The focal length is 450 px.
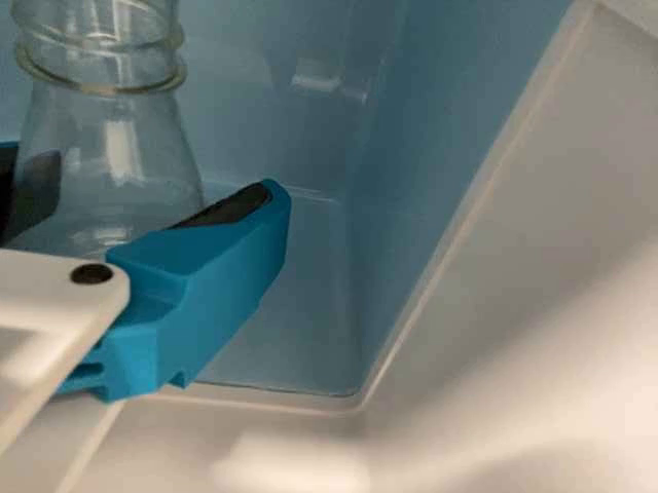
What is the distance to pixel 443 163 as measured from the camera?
0.463ft

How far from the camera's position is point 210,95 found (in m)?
0.226

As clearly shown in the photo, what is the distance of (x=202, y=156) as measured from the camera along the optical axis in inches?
9.79

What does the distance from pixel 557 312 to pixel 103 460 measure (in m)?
0.153

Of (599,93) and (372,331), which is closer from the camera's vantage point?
(599,93)

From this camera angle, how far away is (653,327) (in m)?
0.064

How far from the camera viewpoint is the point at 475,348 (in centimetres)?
10.9

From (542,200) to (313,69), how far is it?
0.158 meters

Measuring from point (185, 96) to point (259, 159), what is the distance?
0.163 feet

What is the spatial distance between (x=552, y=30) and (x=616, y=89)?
0.088 ft

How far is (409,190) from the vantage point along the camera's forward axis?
16.6 cm

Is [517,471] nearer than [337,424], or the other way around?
[517,471]

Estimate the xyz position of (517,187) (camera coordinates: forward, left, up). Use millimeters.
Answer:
(101, -43, 14)

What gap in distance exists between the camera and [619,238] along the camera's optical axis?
0.072 meters

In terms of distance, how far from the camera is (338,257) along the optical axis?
0.796 ft

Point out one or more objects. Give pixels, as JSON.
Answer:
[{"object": "flask", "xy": [102, 135]}]

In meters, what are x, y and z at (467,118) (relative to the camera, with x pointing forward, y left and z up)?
(0.130, -0.041, 0.037)
